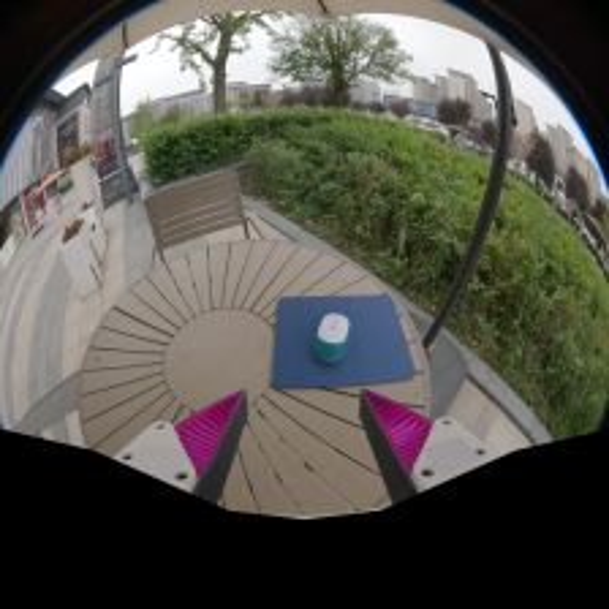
Compared to 19 cm, is the blue mousepad wider? yes
